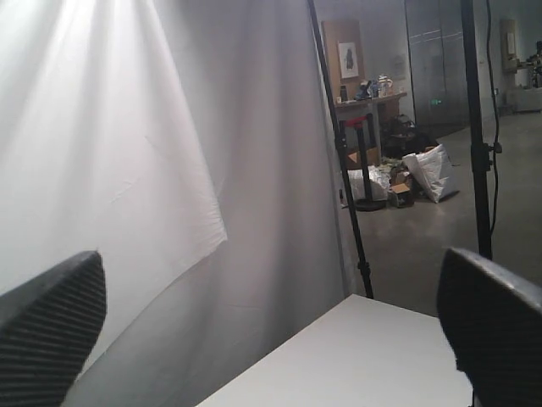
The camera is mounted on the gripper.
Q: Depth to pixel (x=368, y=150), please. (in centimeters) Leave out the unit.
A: 361.6
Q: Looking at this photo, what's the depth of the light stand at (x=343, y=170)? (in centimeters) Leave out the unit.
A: 117.0
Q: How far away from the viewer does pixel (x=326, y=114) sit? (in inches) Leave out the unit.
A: 43.3
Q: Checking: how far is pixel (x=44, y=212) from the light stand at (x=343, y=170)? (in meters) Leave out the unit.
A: 0.749
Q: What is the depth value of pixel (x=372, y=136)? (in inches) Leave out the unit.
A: 142.5
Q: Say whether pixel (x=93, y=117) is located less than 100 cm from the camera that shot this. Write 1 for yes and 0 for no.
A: 1
